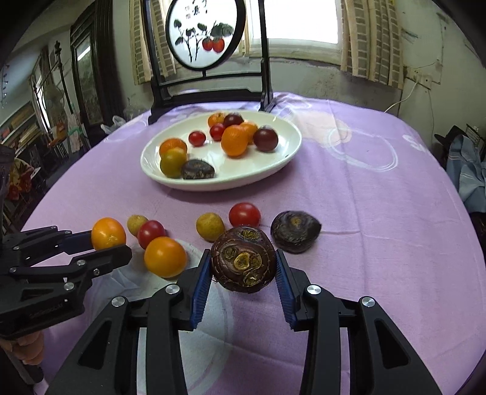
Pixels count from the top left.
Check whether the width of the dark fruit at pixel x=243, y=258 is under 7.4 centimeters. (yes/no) yes
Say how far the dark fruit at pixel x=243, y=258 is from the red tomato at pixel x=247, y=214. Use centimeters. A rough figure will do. Around 8 centimeters.
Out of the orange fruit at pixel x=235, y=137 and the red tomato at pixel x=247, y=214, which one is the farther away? Looks like the orange fruit.
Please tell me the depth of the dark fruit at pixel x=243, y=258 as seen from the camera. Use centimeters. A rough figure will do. Roughly 10 centimeters from the viewpoint.
